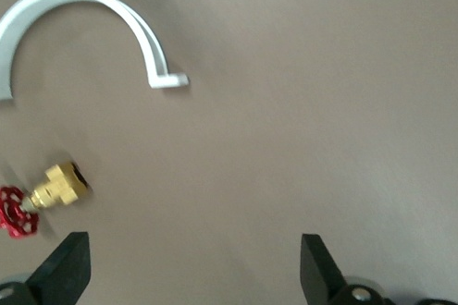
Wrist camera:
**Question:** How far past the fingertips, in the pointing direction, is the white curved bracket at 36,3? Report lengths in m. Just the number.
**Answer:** 0.155

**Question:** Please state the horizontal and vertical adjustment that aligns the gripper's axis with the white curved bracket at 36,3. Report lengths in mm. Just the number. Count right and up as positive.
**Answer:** (-146, 148)

